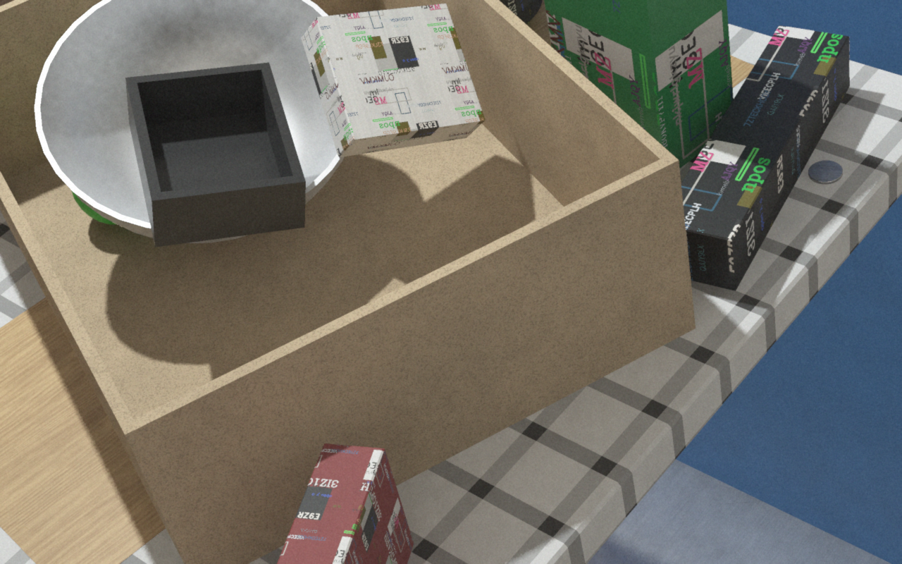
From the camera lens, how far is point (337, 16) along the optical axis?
3.065 feet

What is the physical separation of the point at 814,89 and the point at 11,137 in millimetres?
519

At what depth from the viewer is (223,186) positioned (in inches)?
34.39

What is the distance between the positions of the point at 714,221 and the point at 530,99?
13.4cm

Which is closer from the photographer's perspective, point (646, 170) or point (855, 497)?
point (646, 170)

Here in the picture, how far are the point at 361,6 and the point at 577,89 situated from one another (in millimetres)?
323

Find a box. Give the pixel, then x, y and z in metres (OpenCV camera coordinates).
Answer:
(761, 151), at (0.177, -0.074, 0.930)

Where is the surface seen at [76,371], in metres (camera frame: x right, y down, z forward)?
(-0.219, 0.052, 0.954)

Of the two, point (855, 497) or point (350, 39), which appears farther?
point (855, 497)

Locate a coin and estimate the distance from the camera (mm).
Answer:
[825, 172], 963 mm

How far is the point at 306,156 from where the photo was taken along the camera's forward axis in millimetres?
1000

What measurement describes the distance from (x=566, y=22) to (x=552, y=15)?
0.039 feet

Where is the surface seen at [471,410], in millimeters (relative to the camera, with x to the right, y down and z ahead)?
(11, 66, 844)

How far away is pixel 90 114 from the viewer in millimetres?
997

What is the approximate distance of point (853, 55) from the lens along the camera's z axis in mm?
1373

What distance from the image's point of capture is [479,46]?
988mm

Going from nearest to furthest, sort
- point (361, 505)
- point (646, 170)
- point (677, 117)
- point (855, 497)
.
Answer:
point (361, 505), point (646, 170), point (677, 117), point (855, 497)

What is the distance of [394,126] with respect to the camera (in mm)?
926

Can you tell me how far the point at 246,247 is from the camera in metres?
1.004
